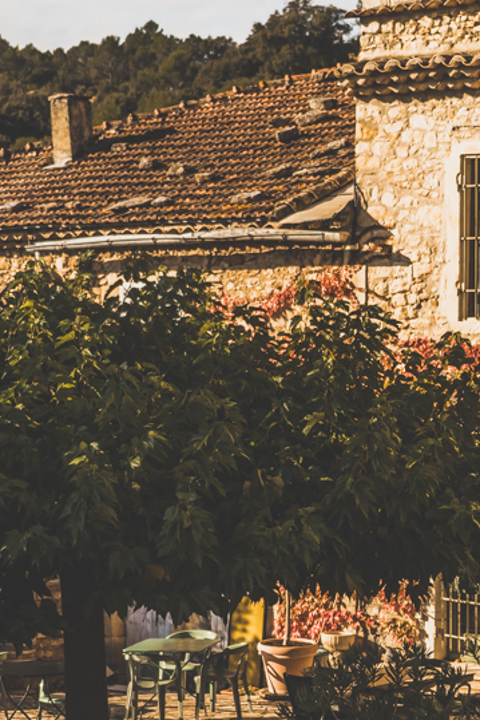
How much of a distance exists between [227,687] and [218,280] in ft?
15.9

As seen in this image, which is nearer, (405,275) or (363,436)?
(363,436)

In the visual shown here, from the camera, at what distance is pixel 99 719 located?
11183 millimetres

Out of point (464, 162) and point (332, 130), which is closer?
point (464, 162)

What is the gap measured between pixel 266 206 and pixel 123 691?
6.12m

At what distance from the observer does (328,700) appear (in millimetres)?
8128

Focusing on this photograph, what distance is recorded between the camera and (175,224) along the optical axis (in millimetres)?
16738

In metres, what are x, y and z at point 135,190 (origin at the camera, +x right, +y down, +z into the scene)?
(-1.40, -2.28, 18.59)

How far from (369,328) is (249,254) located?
5.58 metres

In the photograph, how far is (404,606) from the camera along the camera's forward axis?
15379 mm

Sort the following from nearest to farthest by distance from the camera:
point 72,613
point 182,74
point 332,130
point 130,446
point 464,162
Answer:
point 130,446
point 72,613
point 464,162
point 332,130
point 182,74

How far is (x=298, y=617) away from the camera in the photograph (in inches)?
637

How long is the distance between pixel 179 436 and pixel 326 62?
29351 millimetres

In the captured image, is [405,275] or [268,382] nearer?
[268,382]

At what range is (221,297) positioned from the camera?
1649 cm

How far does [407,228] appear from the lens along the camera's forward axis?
15.5m

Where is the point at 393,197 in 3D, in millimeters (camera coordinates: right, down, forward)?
(1751, -1848, 15588)

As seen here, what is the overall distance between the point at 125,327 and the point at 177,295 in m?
0.51

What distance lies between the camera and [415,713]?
799cm

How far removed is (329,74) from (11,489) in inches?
498

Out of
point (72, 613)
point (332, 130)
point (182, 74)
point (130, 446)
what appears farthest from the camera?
point (182, 74)

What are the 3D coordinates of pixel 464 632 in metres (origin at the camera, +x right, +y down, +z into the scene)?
(2.52, 3.05, 15.18)

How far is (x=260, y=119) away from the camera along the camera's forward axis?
1989 centimetres
